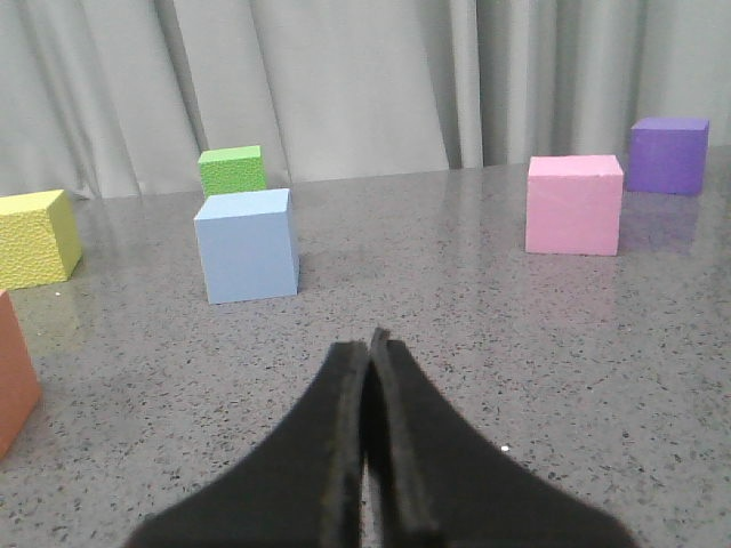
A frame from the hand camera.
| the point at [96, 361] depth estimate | 33 cm. |
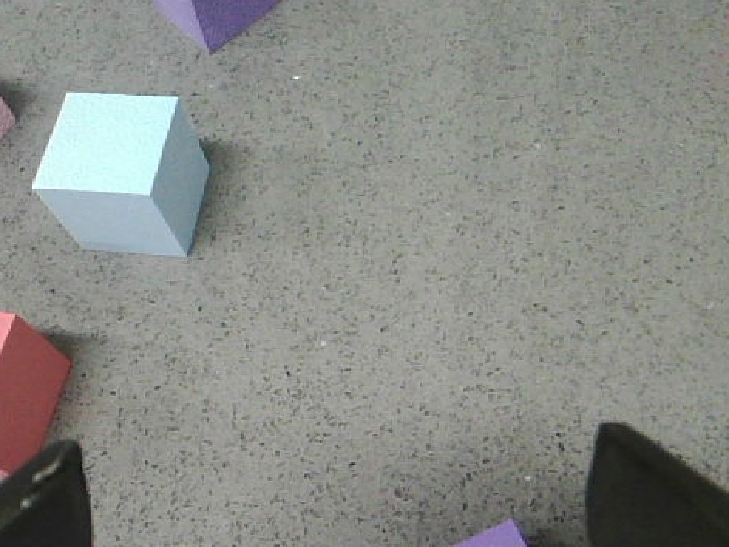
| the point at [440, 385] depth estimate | 36 cm. |
